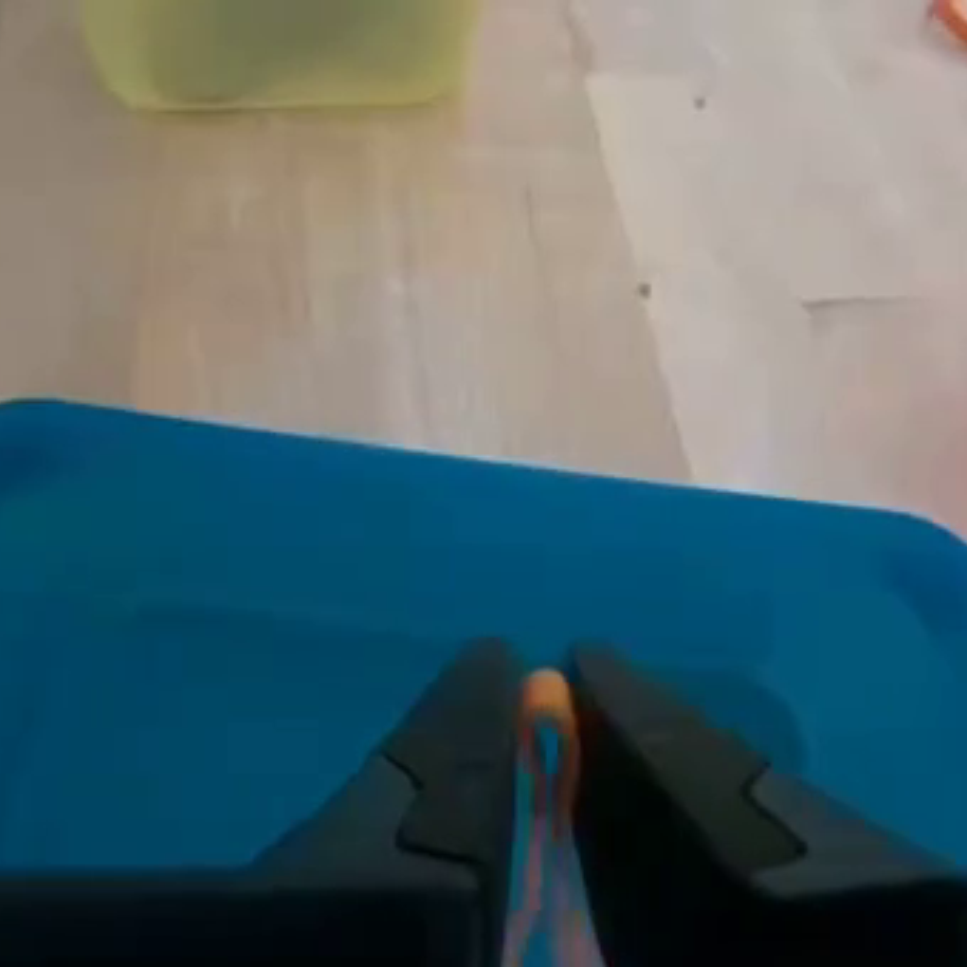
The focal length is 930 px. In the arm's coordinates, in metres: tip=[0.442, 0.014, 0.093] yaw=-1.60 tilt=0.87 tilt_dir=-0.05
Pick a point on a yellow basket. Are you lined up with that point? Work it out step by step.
Yellow basket: pixel (191, 55)
Going straight down, the gripper lands at: (497, 831)
Error right in the image ≈ -0.088 m
Error up in the image ≈ 0.209 m
Image right, in the arm's axes = (cos(yaw), sin(yaw)) = (cos(-1.60), sin(-1.60)) = (-0.029, -1.000)
Image up, in the arm's axes = (-sin(yaw), cos(yaw)) = (1.000, -0.029)
Move = error right · image right + error up · image up = -0.088 · (-0.029, -1.000) + 0.209 · (1.000, -0.029) = (0.212, 0.082) m
Target = tip + move = (0.442, 0.014) + (0.212, 0.082) = (0.654, 0.096) m
Distance to move = √(0.212² + 0.082²) = 0.227 m
Lined up (within 0.02 m)? 0.227 ≥ 0.02, so no
